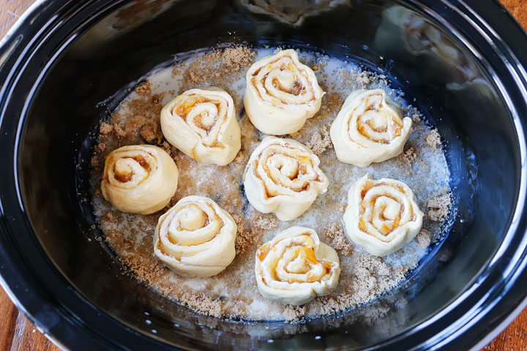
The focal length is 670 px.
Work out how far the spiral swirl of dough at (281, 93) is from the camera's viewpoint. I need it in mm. Around 437 mm
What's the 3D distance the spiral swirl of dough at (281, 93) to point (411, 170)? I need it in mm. Around 103 mm
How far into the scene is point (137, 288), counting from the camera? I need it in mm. Around 425 mm
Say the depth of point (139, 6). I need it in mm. Around 409 mm
